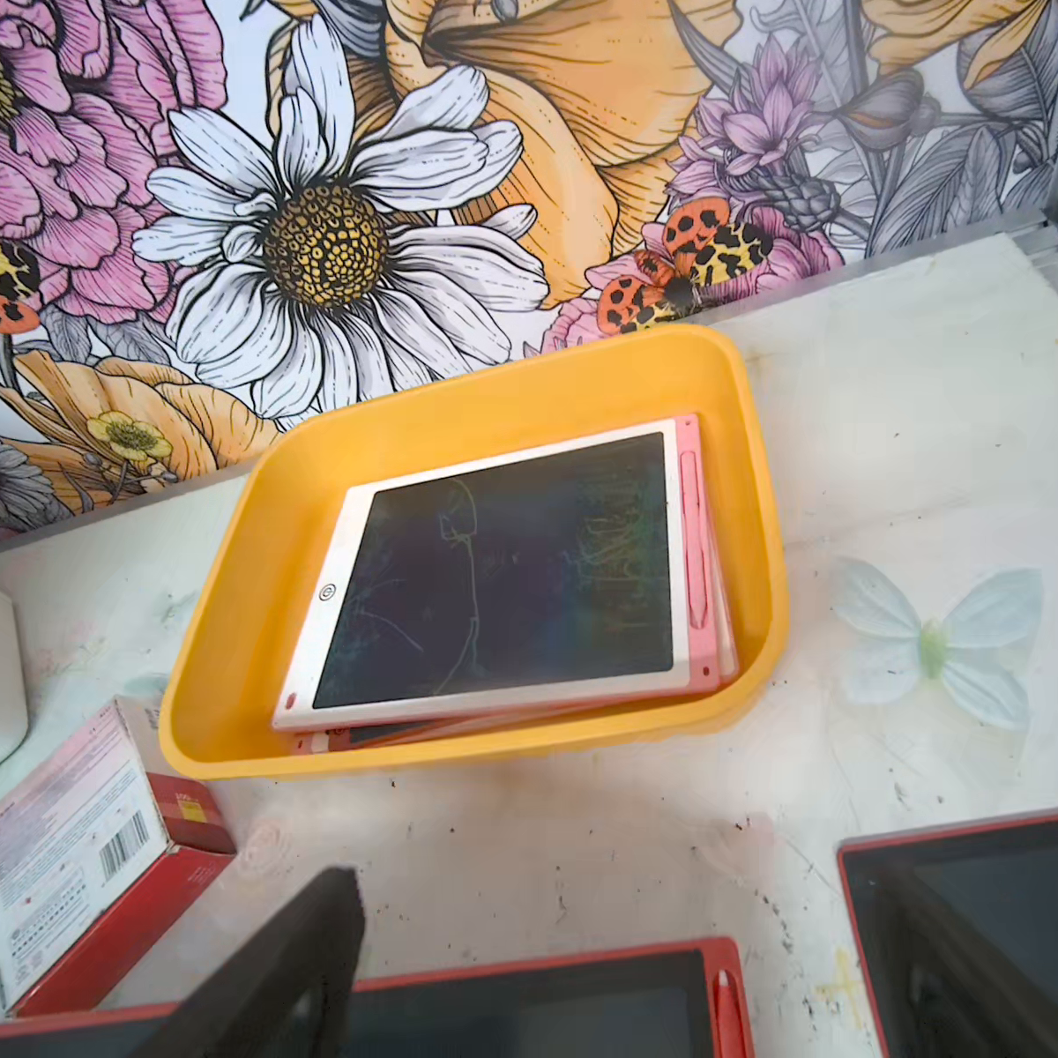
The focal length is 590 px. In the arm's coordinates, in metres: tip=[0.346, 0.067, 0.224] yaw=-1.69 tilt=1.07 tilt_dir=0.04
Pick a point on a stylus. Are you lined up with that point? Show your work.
Stylus: at (729, 1019)
Going straight down, the gripper lands at: (751, 947)
Error right in the image ~ -0.002 m
Error up in the image ~ -0.021 m
Image right, in the arm's axes = (cos(yaw), sin(yaw)) = (cos(-1.69), sin(-1.69)) = (-0.119, -0.993)
Image up, in the arm's axes = (-sin(yaw), cos(yaw)) = (0.993, -0.119)
Move = error right * image right + error up * image up = -0.002 * (-0.119, -0.993) + (-0.021) * (0.993, -0.119) = (-0.021, 0.004) m
Target = tip + move = (0.346, 0.067) + (-0.021, 0.004) = (0.325, 0.071) m
Distance to move = sqrt((-0.021)**2 + 0.004**2) = 0.021 m
Lined up (within 0.02 m)? 0.021 >= 0.02, so no
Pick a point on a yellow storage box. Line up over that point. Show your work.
Yellow storage box: at (664, 372)
Going straight down, the gripper lands at: (751, 947)
Error right in the image ~ -0.020 m
Error up in the image ~ 0.310 m
Image right, in the arm's axes = (cos(yaw), sin(yaw)) = (cos(-1.69), sin(-1.69)) = (-0.119, -0.993)
Image up, in the arm's axes = (-sin(yaw), cos(yaw)) = (0.993, -0.119)
Move = error right * image right + error up * image up = -0.020 * (-0.119, -0.993) + 0.310 * (0.993, -0.119) = (0.310, -0.017) m
Target = tip + move = (0.346, 0.067) + (0.310, -0.017) = (0.656, 0.050) m
Distance to move = sqrt(0.310**2 + (-0.017)**2) = 0.310 m
Lined up before the move (within 0.02 m)? 0.310 >= 0.02, so no
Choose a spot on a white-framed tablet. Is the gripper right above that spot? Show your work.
White-framed tablet: at (500, 585)
Going straight down, the gripper lands at: (751, 947)
Error right in the image ~ -0.136 m
Error up in the image ~ 0.183 m
Image right, in the arm's axes = (cos(yaw), sin(yaw)) = (cos(-1.69), sin(-1.69)) = (-0.119, -0.993)
Image up, in the arm's axes = (-sin(yaw), cos(yaw)) = (0.993, -0.119)
Move = error right * image right + error up * image up = -0.136 * (-0.119, -0.993) + 0.183 * (0.993, -0.119) = (0.198, 0.113) m
Target = tip + move = (0.346, 0.067) + (0.198, 0.113) = (0.544, 0.180) m
Distance to move = sqrt(0.198**2 + 0.113**2) = 0.228 m
Lined up (within 0.02 m)? 0.228 >= 0.02, so no
